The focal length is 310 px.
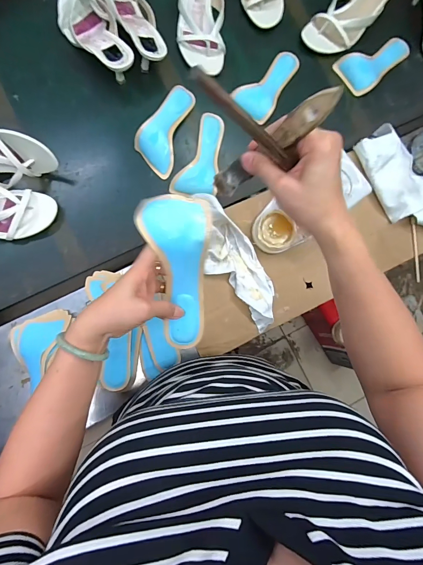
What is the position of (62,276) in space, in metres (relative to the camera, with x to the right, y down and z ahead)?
(-0.282, -0.011, 0.592)

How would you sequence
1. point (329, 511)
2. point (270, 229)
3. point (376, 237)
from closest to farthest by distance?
point (329, 511), point (270, 229), point (376, 237)

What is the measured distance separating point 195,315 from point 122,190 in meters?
0.357

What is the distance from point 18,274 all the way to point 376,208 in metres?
0.708

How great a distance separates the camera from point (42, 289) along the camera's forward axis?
584mm

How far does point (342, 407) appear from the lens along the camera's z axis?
28.3 cm

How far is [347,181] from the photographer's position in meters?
0.534

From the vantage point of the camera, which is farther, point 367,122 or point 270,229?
point 367,122

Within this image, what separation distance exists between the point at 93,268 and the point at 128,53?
0.418 m

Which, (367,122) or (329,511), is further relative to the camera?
(367,122)

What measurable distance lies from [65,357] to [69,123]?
1.756 ft

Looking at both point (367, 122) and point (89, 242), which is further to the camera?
point (367, 122)

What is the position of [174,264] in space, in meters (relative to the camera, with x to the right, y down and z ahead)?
(-0.043, -0.021, 0.359)

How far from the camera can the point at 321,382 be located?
136.1 centimetres

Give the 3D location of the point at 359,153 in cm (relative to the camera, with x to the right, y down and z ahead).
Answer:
(29.6, -25.9, 62.7)

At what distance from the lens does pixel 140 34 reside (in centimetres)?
61.7

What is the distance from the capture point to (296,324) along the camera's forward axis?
1.389m

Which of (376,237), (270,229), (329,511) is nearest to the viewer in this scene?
(329,511)

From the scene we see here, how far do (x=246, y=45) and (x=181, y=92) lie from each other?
7.83 inches

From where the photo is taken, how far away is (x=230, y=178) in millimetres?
358

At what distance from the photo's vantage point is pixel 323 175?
274 millimetres

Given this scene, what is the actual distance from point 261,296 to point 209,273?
0.105m

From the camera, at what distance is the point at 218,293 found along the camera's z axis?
59.7cm
